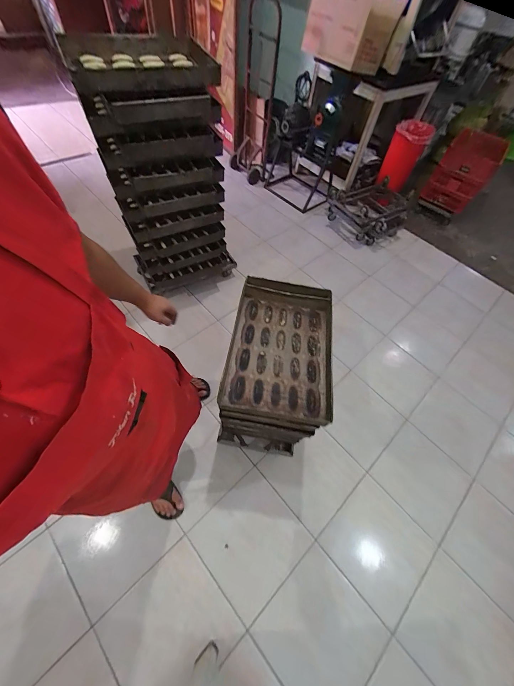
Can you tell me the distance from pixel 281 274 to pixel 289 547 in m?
1.683

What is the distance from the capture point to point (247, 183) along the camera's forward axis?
253.4 centimetres

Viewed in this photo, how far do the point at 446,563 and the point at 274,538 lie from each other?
76.3cm

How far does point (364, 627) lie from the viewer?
3.187ft

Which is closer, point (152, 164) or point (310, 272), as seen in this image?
point (152, 164)

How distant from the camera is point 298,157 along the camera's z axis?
2.311 metres

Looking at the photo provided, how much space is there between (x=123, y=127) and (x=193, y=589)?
1.751 meters

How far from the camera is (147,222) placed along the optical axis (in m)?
1.315

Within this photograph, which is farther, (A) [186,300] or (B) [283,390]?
(A) [186,300]

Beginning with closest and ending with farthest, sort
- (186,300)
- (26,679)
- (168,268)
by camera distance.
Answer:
(26,679)
(168,268)
(186,300)

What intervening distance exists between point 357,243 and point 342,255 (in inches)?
8.65

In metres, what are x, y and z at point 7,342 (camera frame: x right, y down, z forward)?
(-0.190, 0.000, 0.199)

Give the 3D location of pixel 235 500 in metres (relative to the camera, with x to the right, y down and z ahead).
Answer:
(-0.094, 0.702, 1.161)

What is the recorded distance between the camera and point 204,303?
176.1cm

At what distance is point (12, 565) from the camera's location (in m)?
0.981

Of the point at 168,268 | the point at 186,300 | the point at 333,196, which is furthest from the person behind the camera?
the point at 333,196

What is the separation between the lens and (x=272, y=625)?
98.4cm

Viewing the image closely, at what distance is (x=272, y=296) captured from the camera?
1.088 m

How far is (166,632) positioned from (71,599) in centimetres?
38.1

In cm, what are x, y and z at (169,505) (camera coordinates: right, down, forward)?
(-37.7, 69.7, 112.2)

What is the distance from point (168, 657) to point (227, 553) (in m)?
0.330

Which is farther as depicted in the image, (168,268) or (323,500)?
(168,268)

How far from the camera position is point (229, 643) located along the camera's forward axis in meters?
0.922
